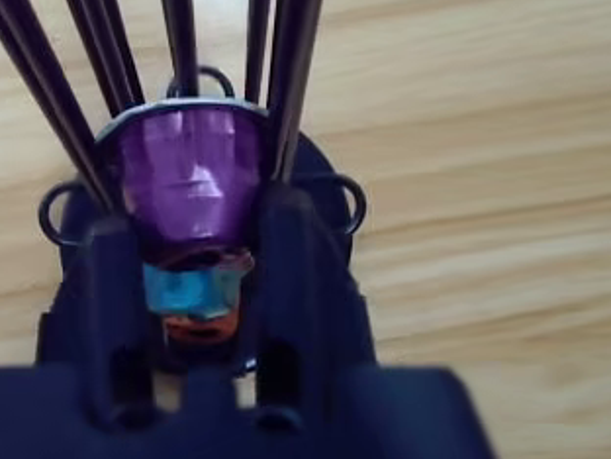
Between the purple capsule near (183, 177) and the spot at (498, 371), the one that lies farther from the camera is the spot at (498, 371).
In this photo, of the spot at (521, 20) and the spot at (482, 344), the one closer to the camera is the spot at (482, 344).
From the camera's viewpoint, the closer of the spot at (175, 224) and the spot at (47, 8) is the spot at (175, 224).
The spot at (606, 228) appears at a camera distance of 247 millimeters.
The direct distance between the purple capsule near (183, 177) and the spot at (47, 8) works out to 197 millimeters.
The image puts the spot at (610, 140) at a depth of 260 millimeters.
